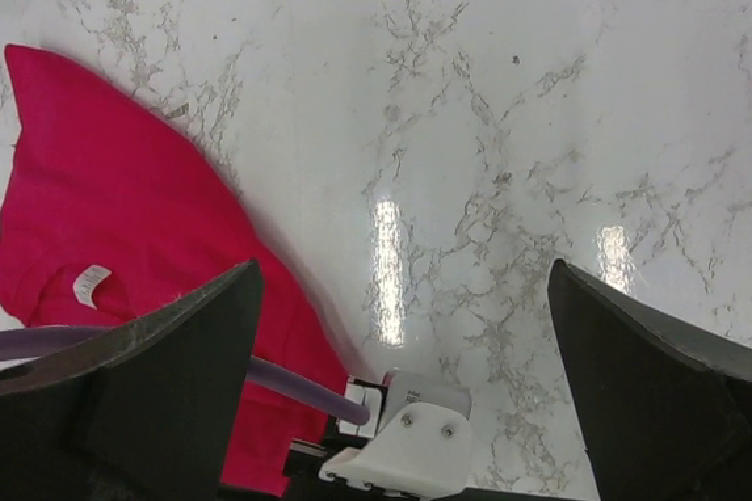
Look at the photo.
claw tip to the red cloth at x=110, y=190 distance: 0.38m
